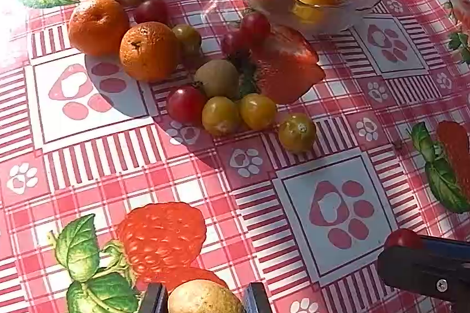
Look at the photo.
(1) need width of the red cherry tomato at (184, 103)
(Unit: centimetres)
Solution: 2.0 centimetres
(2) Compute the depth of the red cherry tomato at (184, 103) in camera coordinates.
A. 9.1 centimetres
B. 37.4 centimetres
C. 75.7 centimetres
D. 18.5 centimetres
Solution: D
